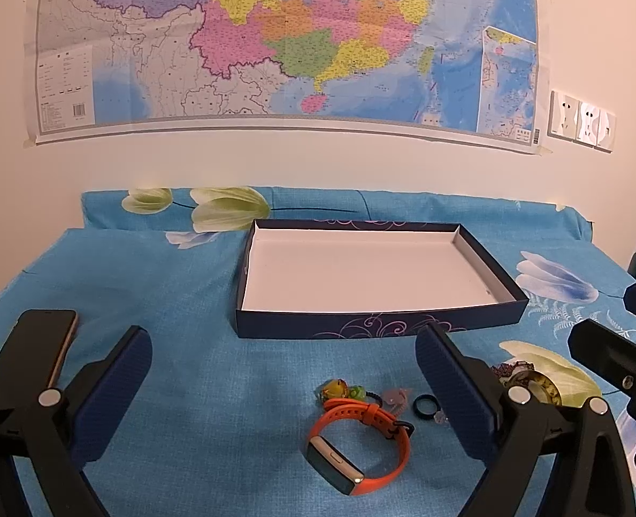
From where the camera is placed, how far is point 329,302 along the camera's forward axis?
33.4 cm

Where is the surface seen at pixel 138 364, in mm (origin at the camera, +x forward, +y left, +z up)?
(91, 56, -35)

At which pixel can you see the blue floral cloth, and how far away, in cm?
(183, 317), 29.3 cm

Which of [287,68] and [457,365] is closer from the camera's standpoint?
[457,365]

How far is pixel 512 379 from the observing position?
236 millimetres

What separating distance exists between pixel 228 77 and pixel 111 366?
45.2cm

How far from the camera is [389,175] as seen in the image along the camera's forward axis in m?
0.509

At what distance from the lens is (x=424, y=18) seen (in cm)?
38.3

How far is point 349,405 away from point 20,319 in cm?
32.4

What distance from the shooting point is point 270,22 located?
1.235 ft

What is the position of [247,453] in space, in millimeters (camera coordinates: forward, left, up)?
(186, 42, -129)

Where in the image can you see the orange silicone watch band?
[358, 445]

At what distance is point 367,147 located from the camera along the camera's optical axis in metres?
0.486

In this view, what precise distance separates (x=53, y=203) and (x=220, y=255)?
396 millimetres

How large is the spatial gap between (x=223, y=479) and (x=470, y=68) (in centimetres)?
59.9

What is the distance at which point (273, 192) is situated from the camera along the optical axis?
49.0 centimetres

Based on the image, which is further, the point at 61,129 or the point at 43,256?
the point at 61,129

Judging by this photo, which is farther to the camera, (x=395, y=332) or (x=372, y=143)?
(x=372, y=143)

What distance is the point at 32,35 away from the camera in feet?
1.005
